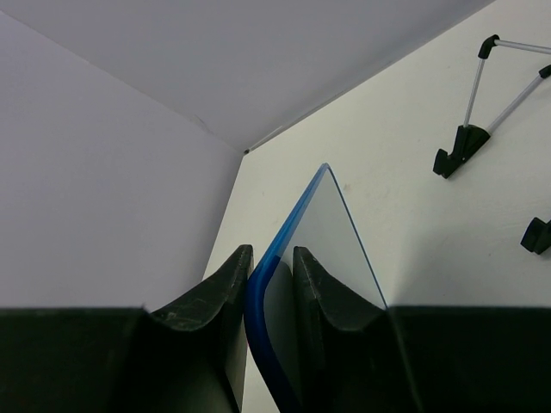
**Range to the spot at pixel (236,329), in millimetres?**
Approx. 102 mm

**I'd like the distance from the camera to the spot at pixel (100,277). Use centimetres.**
Approx. 80.1 cm

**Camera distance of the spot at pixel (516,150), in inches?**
Approx. 14.8 in

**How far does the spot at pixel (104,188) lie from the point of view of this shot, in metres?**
Approx. 0.849 m

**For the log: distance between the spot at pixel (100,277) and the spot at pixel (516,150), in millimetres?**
Approx. 839 mm

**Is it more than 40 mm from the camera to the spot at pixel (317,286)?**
Yep

